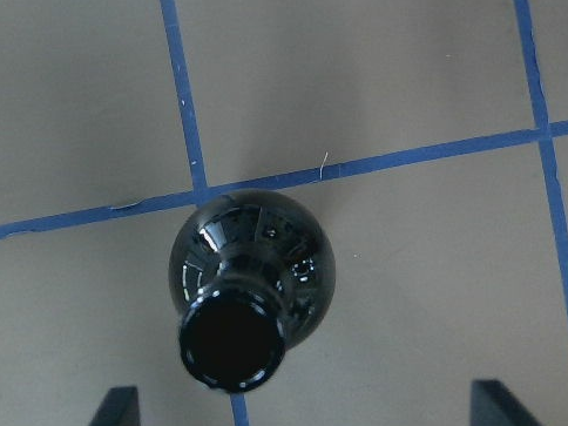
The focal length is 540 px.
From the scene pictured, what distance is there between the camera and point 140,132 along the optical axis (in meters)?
0.38

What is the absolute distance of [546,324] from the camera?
15.23 inches

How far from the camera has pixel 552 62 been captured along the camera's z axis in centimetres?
37.7

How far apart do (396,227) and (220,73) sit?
0.16m

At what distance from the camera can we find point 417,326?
387 millimetres

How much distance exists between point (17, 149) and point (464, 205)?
1.046 feet

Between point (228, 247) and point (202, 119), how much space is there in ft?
0.61

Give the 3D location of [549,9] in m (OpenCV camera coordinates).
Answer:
(0.184, -0.141, 0.375)

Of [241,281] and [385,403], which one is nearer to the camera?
[241,281]

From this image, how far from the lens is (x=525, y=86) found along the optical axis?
1.240ft

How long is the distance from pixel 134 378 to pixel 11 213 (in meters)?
0.15

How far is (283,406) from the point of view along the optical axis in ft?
1.28

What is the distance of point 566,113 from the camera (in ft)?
1.24

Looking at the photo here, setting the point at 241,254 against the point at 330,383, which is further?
the point at 330,383

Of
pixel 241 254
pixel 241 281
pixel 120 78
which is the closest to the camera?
pixel 241 281

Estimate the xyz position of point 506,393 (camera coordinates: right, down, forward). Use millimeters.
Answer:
(55, 45, 139)

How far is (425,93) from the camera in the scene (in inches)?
14.89

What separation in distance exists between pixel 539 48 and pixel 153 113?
0.27 metres

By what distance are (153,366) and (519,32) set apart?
0.35 m

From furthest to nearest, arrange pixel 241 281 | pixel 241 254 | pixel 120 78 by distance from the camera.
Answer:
pixel 120 78 > pixel 241 254 > pixel 241 281

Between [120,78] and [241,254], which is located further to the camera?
[120,78]

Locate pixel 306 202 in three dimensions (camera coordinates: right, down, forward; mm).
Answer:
(16, -8, 382)

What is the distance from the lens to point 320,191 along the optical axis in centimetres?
38.2
